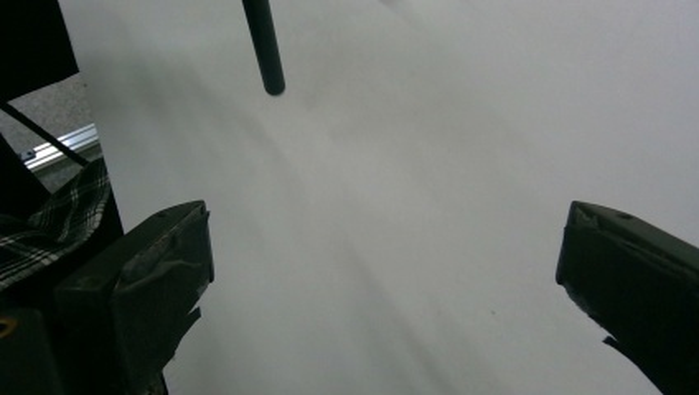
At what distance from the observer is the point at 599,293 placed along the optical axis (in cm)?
7.7

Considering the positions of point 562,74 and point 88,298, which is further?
point 562,74

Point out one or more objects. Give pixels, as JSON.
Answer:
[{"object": "plaid sleeve", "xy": [45, 226]}]

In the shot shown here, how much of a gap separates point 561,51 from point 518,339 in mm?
224

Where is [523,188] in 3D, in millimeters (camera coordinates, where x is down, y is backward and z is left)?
(-5, -215, -105)

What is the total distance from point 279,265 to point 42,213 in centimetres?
27.6

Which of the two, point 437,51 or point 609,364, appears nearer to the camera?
point 609,364

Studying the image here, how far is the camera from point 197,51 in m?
0.302

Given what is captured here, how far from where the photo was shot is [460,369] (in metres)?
0.168

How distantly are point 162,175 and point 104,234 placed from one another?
0.327 ft

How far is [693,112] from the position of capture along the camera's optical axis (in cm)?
23.5

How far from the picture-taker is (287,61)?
289mm

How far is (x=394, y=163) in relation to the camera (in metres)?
0.231

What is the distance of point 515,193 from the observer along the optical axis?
0.214m

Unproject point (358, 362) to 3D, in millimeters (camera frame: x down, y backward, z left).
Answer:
(80, -173, -5)

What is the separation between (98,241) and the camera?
284mm

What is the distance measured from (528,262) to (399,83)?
155 millimetres

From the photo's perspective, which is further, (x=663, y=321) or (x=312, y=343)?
(x=312, y=343)
